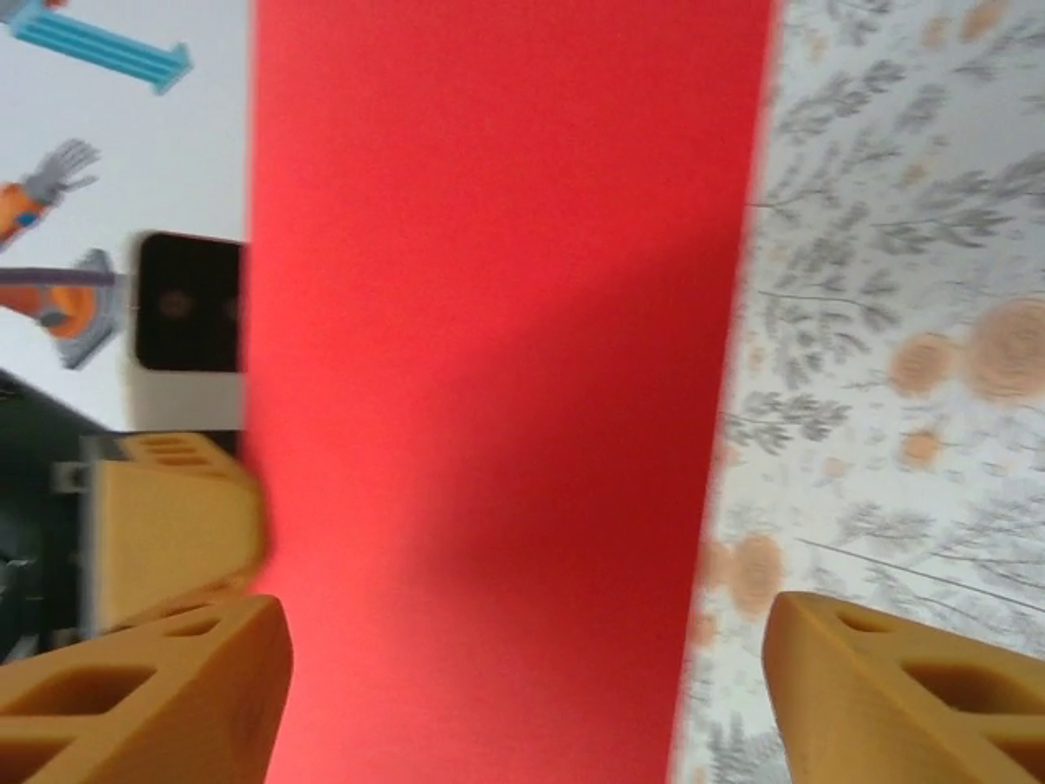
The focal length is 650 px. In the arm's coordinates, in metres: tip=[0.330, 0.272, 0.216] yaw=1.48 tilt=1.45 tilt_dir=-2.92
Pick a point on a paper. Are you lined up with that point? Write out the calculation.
Paper: pixel (508, 376)
Where the gripper would land if lowered vertically: (646, 644)
Error right in the image ≈ 0.017 m, ignoring height (the point only appears left of the landing spot because of the viewpoint)
Error up in the image ≈ 0.033 m
Image right, in the arm's axes = (cos(yaw), sin(yaw)) = (cos(1.48), sin(1.48)) = (0.091, 0.996)
Image up, in the arm's axes = (-sin(yaw), cos(yaw)) = (-0.996, 0.091)
Move = error right · image right + error up · image up = 0.017 · (0.091, 0.996) + 0.033 · (-0.996, 0.091) = (-0.031, 0.020) m
New position = tip + move = (0.330, 0.272) + (-0.031, 0.020) = (0.299, 0.292) m
Distance to move = √((-0.031)² + 0.020²) = 0.037 m
Lined up (within 0.02 m)? 0.037 ≥ 0.02, so no
